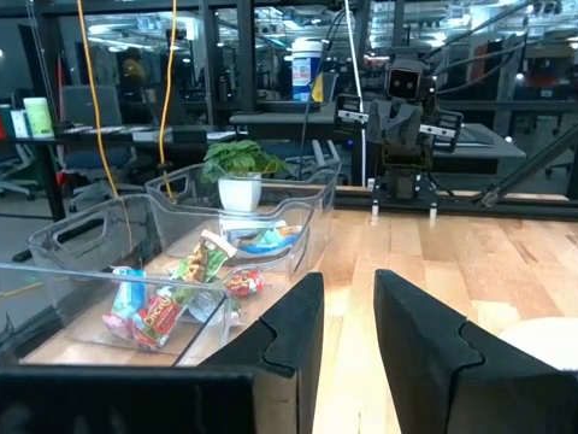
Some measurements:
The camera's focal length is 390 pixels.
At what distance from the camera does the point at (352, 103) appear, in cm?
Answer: 58.3 cm
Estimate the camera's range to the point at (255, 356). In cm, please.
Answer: 6.0 cm
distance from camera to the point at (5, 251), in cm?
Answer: 303.7 cm
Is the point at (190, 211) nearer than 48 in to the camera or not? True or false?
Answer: true
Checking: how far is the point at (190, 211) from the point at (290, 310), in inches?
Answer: 20.2 in
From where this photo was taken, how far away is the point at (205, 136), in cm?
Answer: 207.2 cm
